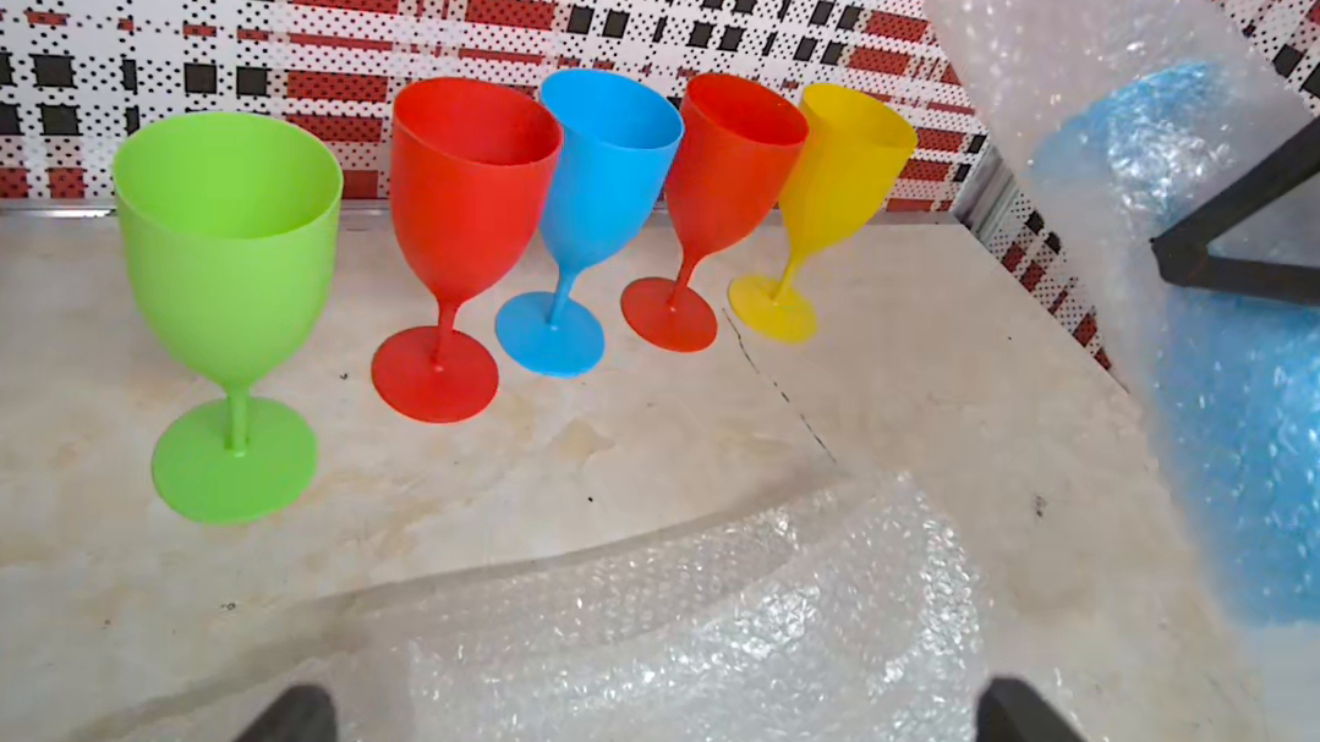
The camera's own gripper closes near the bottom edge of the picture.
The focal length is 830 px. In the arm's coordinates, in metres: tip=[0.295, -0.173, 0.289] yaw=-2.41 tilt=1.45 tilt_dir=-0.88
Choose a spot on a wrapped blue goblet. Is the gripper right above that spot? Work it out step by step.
Wrapped blue goblet: at (1307, 446)
Going straight down, the gripper lands: below the image
Gap right in the image ≈ 0.204 m
Gap up in the image ≈ 0.117 m
Image right, in the arm's axes = (cos(yaw), sin(yaw)) = (cos(-2.41), sin(-2.41)) = (-0.744, -0.668)
Image up, in the arm's axes = (-sin(yaw), cos(yaw)) = (0.668, -0.744)
Move = gap right × image right + gap up × image up = 0.204 × (-0.744, -0.668) + 0.117 × (0.668, -0.744) = (-0.074, -0.223) m
Target = tip + move = (0.295, -0.173) + (-0.074, -0.223) = (0.221, -0.396) m
Length of the move = √((-0.074)² + (-0.223)²) = 0.235 m
Lined up (within 0.02 m)? 0.235 ≥ 0.02, so no
